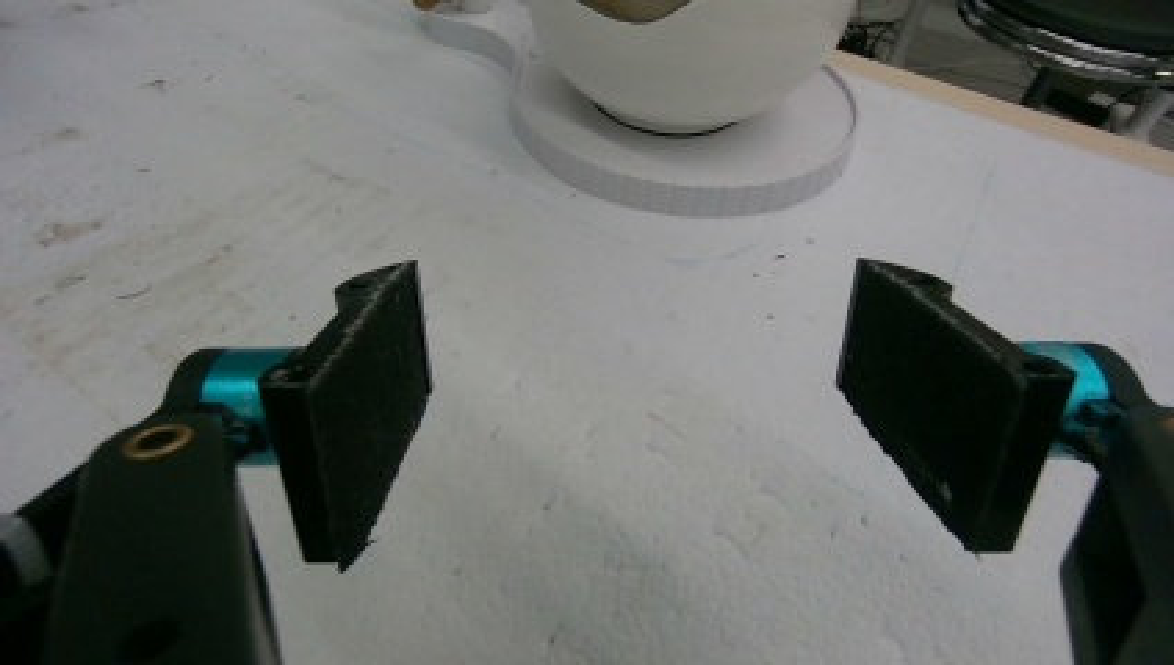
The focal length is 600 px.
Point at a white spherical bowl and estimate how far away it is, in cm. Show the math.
Location: (682, 73)
Edge pixels: (557, 66), (818, 66)
Span in the image = 818 - 557 = 261 px
Actual span ~ 10.2 cm
Depth = focal length * actual span / span in the image = 600 * 10.2 / 261 = 23.4 cm
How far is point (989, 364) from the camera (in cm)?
7.7
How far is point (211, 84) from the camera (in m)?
0.30
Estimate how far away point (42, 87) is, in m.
0.29
